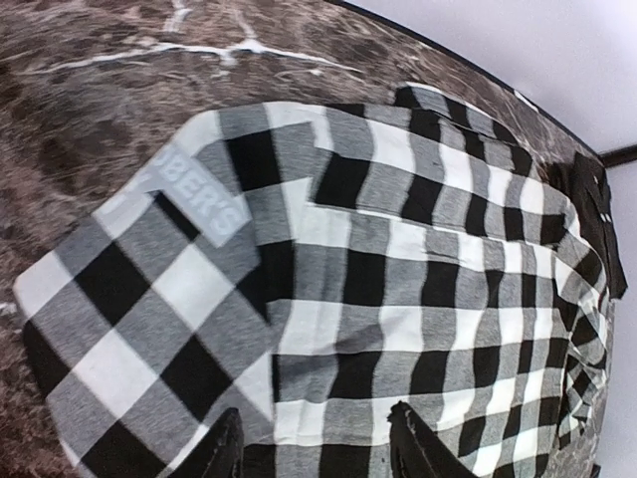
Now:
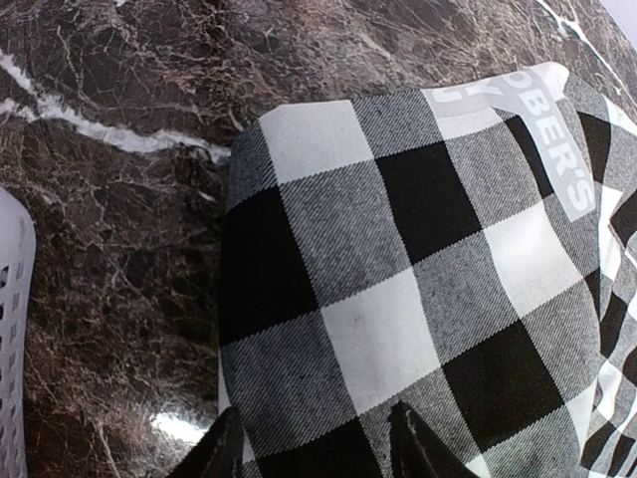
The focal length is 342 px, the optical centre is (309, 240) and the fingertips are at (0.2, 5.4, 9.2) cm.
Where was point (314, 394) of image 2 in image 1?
[92, 413]
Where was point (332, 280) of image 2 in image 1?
[70, 353]
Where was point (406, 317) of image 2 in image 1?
[121, 356]
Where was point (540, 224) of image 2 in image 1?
[195, 260]
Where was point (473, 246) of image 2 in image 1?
[149, 298]
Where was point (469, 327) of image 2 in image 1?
[165, 348]
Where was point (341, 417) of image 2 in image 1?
[109, 422]
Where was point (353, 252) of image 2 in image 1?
[76, 335]
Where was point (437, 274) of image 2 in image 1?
[132, 325]
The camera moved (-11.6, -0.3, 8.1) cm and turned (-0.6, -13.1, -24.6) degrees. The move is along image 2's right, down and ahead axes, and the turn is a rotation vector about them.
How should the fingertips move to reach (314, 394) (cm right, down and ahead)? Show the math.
In image 1: (92, 413)
Lens distortion: too large to triangulate
Estimated depth ~ 9.4 cm
Right of the camera ~ 0.1 cm
Down from the camera ~ 4.6 cm
Offset = (right, down, depth) - fingertips = (0.1, 4.6, 9.4) - (0.2, 5.4, 9.2) = (-0.1, -0.8, 0.2) cm
Would the fingertips close on that exact spot? yes
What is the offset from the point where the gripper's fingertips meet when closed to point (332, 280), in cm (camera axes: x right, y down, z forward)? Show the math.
In image 1: (70, 353)
Lens distortion: too large to triangulate
Estimated depth ~ 10.0 cm
Right of the camera = (x - centre x) * depth / focal length = (332 - 309) * 10.0 / 342 = 0.7 cm
Down from the camera = (y - centre y) * depth / focal length = (280 - 240) * 10.0 / 342 = 1.2 cm
Offset = (right, down, depth) - fingertips = (0.7, 1.2, 10.0) - (0.2, 5.4, 9.2) = (0.5, -4.2, 0.8) cm
Would the fingertips close on that exact spot? no
